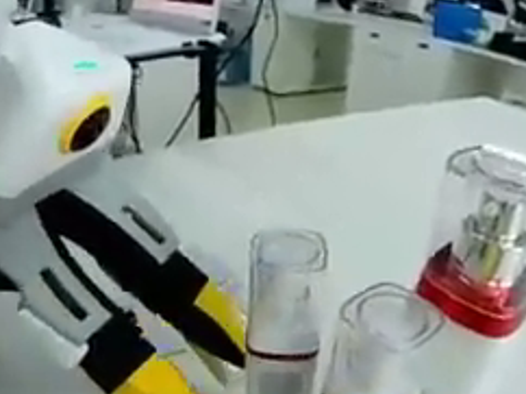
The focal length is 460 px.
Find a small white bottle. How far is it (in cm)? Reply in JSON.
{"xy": [283, 321], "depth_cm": 16.7}
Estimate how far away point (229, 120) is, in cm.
305.1
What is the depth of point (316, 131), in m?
0.69
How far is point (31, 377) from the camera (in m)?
0.24
